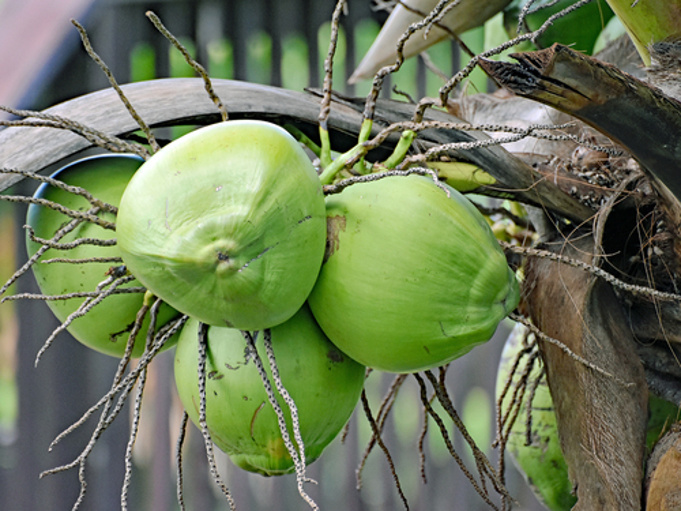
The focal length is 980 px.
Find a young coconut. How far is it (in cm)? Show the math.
Location: (226, 224)
Edges: (142, 166), (313, 284)
Span in the image = √((313 - 142)² + (284 - 166)²) = 208 px
Real span ≈ 18.2 cm
Distance from the camera = focal length · real span / span in the image = 980 · 18.2 / 208 = 85.8 cm
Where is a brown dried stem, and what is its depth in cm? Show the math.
Location: (116, 87)
Edges: (72, 19), (157, 150)
Span in the image = √((157 - 72)² + (150 - 19)²) = 156 px
Real span ≈ 15.5 cm
Distance from the camera = focal length · real span / span in the image = 980 · 15.5 / 156 = 97.4 cm
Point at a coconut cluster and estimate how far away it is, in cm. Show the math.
Location: (294, 280)
Edges: (29, 218), (499, 320)
Span in the image = √((499 - 29)² + (320 - 218)²) = 481 px
Real span ≈ 45.0 cm
Distance from the camera = focal length · real span / span in the image = 980 · 45.0 / 481 = 91.7 cm
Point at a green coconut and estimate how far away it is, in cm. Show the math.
Location: (410, 274)
Edges: (328, 222), (495, 329)
Span in the image = √((495 - 328)² + (329 - 222)²) = 198 px
Real span ≈ 18.7 cm
Distance from the camera = focal length · real span / span in the image = 980 · 18.7 / 198 = 92.6 cm
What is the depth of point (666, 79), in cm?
100.4
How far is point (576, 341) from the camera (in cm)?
109.7
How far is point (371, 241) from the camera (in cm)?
91.4
